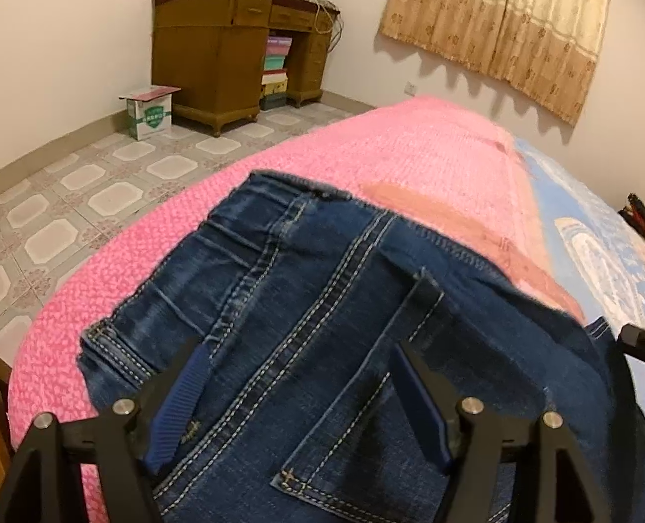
Looking at the wooden desk at (232, 52) and the tiled floor at (58, 225), the one further back is the wooden desk.
Relative to the camera, the carton at (150, 114) sits at a depth of 1133 mm.
Point (520, 226) has a depth from the camera of 303 mm.
